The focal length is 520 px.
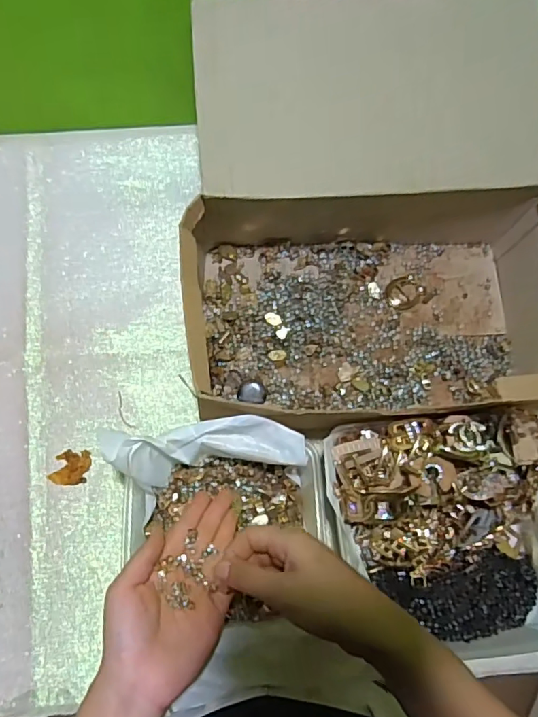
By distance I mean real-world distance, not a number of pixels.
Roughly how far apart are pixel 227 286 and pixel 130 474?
0.23 metres

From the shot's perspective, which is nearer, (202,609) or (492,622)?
(202,609)

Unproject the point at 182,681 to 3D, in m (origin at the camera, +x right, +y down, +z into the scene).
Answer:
(-0.057, 0.212, 0.313)

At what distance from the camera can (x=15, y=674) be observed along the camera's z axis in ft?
1.33

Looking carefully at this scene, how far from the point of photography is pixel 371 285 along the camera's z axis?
1.873 feet

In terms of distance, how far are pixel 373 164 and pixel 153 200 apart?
0.23 metres

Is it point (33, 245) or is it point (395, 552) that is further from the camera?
point (33, 245)

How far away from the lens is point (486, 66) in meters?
0.53

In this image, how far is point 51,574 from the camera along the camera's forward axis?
43.8cm

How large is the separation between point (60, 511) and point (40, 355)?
0.521ft

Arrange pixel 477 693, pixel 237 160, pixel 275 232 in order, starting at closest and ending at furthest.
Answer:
pixel 477 693, pixel 237 160, pixel 275 232

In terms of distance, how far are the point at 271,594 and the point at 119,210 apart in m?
0.44

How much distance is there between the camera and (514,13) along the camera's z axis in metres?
0.53

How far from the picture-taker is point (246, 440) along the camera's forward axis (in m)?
0.43

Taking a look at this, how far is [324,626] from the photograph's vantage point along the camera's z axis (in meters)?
0.29

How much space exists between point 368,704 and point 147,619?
18.0 cm

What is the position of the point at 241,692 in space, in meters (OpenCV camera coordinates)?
(-0.021, 0.250, 0.358)

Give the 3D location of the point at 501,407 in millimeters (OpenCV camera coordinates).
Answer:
(193, 44, 453)

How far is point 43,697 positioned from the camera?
1.307ft

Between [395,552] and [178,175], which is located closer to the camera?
[395,552]

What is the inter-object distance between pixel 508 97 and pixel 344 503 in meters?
0.39

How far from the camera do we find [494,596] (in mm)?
430

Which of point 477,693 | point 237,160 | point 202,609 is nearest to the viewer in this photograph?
point 477,693
